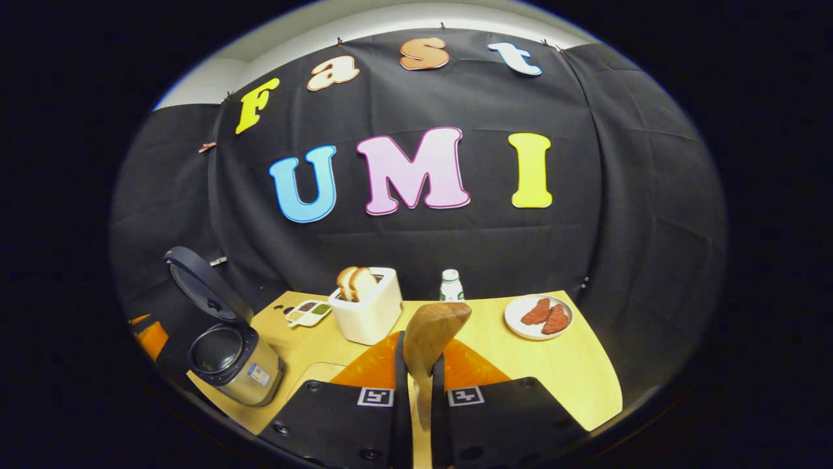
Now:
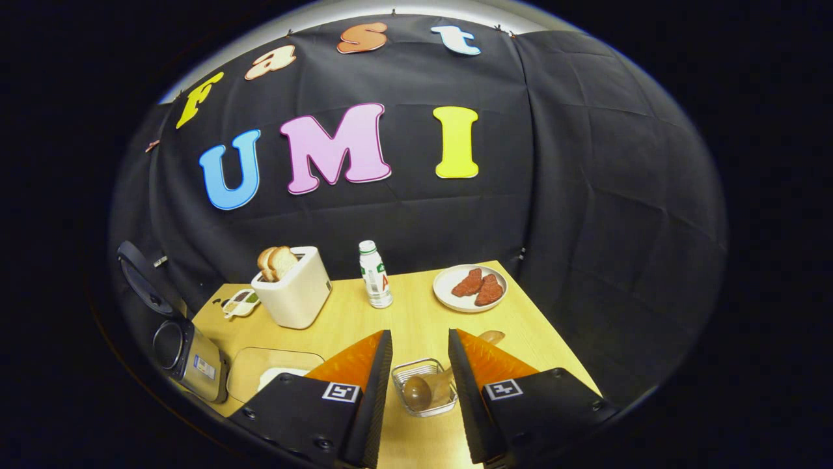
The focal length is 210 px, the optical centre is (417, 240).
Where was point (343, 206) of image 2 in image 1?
[421, 230]
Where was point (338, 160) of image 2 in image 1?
[417, 184]
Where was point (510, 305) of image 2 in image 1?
[573, 334]
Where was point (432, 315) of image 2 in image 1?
[501, 341]
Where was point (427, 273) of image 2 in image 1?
[499, 301]
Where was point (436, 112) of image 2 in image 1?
[511, 139]
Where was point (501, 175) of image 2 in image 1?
[572, 204]
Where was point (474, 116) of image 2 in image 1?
[547, 143]
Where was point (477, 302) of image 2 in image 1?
[544, 331]
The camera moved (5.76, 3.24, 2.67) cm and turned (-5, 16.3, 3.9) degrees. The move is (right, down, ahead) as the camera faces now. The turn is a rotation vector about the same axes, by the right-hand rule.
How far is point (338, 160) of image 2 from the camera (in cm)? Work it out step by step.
In image 1: (417, 184)
Lens distortion: too large to triangulate
Estimated depth: about 61.1 cm
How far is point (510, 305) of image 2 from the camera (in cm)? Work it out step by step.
In image 1: (573, 334)
Lens distortion: too large to triangulate
Estimated depth: about 47.4 cm
